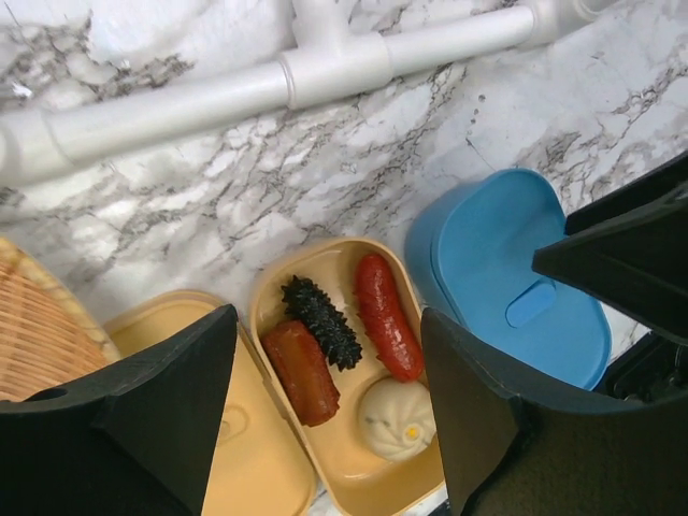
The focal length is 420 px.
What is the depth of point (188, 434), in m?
0.10
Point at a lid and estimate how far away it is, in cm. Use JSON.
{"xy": [261, 472], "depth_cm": 28.7}
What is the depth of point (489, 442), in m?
0.08
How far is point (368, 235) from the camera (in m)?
0.30
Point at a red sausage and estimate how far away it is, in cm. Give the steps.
Location: (381, 312)
Endpoints: (362, 259), (408, 380)
Apparent size = sqrt((408 - 362)**2 + (380 - 259)**2) = 129 px
True size ~ 8.9 cm
Depth = focal length * true size / apparent size = 420 * 8.9 / 129 = 29.0 cm
